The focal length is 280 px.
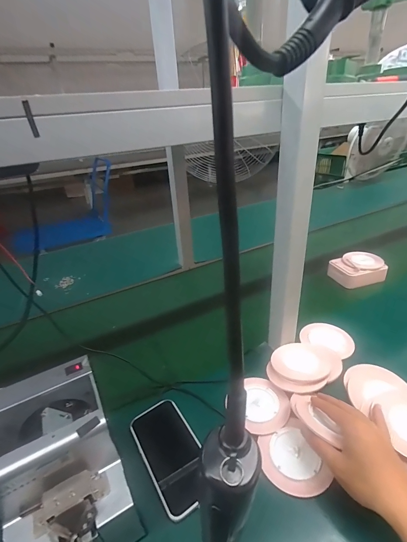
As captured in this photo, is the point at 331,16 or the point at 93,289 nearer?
the point at 331,16

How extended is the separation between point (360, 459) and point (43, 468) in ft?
1.128

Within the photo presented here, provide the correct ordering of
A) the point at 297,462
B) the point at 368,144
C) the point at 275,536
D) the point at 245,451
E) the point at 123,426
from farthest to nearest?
the point at 368,144 > the point at 123,426 > the point at 297,462 > the point at 275,536 > the point at 245,451

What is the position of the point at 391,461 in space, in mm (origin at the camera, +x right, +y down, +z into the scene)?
(207, 209, 311)

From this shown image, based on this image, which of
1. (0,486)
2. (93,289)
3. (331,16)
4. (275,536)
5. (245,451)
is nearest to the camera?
(331,16)

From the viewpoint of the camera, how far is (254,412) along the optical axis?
0.448 metres

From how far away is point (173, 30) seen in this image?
629mm

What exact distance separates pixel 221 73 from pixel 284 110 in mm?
347

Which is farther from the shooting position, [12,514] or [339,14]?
[12,514]

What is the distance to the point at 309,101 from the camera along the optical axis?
14.18 inches

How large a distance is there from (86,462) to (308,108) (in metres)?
0.498

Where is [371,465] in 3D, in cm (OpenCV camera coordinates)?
(18.7, 21.6, 31.6)

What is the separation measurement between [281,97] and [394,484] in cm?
47.4

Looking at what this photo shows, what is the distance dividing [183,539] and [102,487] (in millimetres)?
124

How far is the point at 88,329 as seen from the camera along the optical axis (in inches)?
28.38

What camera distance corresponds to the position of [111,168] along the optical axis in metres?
2.341

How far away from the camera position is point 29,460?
28.4cm

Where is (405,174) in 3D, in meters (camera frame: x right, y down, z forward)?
(1.145, -0.550, 1.613)

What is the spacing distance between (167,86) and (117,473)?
0.744m

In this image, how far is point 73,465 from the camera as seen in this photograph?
1.001ft

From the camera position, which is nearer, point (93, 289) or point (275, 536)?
point (275, 536)

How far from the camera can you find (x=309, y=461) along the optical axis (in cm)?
38.3

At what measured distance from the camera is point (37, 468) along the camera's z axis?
28.5 centimetres
